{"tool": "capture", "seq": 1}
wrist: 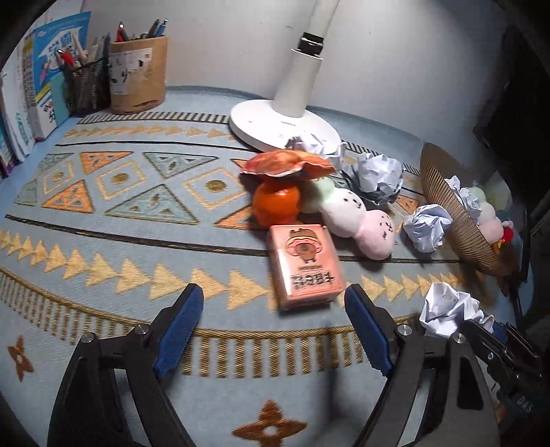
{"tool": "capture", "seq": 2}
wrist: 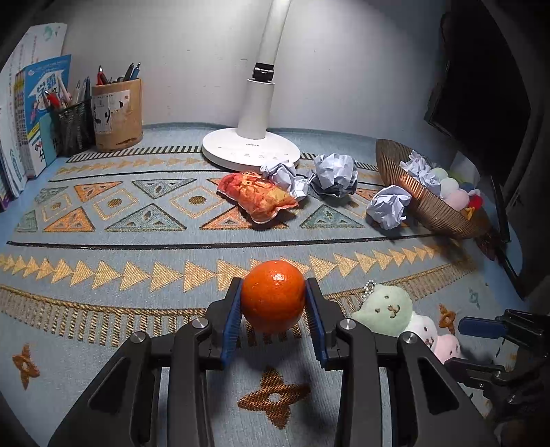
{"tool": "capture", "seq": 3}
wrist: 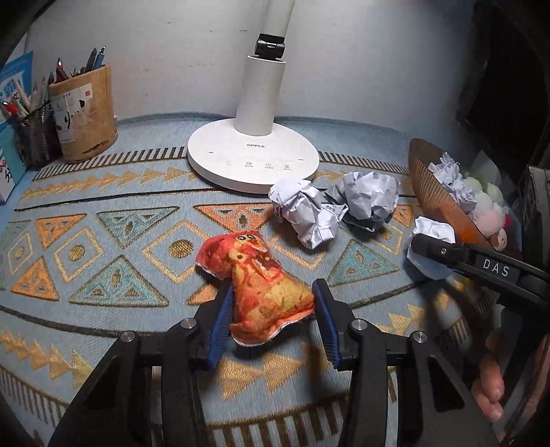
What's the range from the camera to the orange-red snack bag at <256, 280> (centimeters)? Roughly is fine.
11 cm
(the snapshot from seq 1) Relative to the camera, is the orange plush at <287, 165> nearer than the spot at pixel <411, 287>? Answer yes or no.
yes
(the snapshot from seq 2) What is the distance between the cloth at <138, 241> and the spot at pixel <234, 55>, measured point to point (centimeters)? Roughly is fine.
35 cm
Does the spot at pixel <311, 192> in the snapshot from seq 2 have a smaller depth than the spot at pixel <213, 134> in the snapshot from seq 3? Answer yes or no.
no
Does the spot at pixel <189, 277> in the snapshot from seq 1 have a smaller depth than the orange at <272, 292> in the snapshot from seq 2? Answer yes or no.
no
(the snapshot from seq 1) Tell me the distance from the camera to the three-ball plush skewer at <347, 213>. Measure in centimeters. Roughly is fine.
17 cm
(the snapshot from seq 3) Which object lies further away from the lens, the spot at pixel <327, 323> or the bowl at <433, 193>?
the bowl at <433, 193>
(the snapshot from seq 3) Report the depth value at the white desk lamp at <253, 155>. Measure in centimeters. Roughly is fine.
22 cm
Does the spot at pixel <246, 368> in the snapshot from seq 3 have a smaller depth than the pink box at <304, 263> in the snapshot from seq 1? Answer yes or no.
yes
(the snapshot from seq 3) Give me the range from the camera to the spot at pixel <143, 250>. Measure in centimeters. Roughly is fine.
14 cm
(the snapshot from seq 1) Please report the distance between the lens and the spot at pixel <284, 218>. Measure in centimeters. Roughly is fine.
15 cm
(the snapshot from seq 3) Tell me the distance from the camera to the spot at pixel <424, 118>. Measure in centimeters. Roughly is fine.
35 cm
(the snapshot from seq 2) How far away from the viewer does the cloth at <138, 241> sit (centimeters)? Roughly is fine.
16 cm
